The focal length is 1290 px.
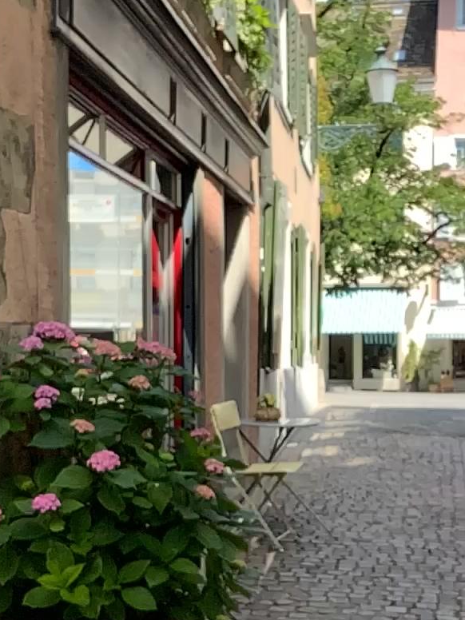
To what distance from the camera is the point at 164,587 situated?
394cm

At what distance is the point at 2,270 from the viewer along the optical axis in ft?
13.0

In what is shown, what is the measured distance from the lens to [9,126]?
13.3 ft

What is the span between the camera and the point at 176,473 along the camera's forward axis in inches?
157

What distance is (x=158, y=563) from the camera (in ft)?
12.5

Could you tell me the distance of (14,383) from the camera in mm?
3769
